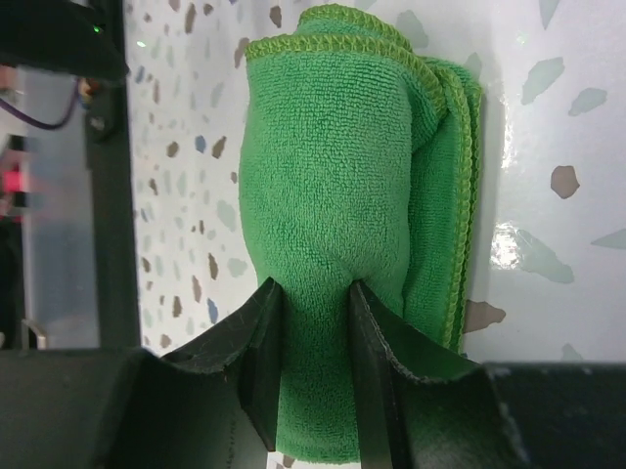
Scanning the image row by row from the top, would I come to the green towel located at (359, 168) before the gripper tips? Yes.
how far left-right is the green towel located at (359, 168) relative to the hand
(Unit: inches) Maybe 0.5 in right.
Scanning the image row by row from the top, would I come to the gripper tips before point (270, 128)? No.
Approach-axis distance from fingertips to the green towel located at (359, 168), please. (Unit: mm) I'd say 11 mm.
